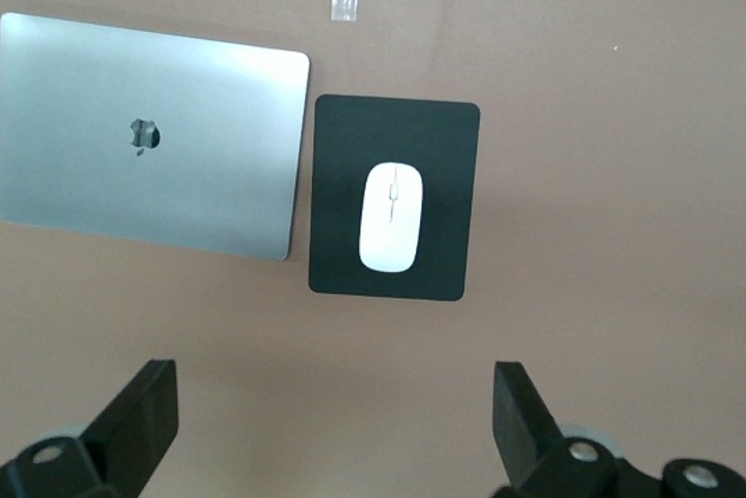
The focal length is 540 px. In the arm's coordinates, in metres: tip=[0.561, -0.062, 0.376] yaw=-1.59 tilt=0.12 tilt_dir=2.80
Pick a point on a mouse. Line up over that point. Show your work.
Mouse: at (394, 215)
Going straight down, the gripper lands at: (374, 157)
Error right in the picture ≈ 0.019 m
Error up in the picture ≈ -0.060 m
Picture right, in the arm's axes = (cos(yaw), sin(yaw)) = (cos(-1.59), sin(-1.59)) = (-0.019, -1.000)
Picture up, in the arm's axes = (-sin(yaw), cos(yaw)) = (1.000, -0.019)
Move = error right · picture right + error up · picture up = 0.019 · (-0.019, -1.000) + (-0.060) · (1.000, -0.019) = (-0.060, -0.018) m
Target = tip + move = (0.561, -0.062) + (-0.060, -0.018) = (0.501, -0.080) m
Length of the move = √((-0.060)² + (-0.018)²) = 0.063 m
Lined up before the move (within 0.02 m)? 0.063 ≥ 0.02, so no
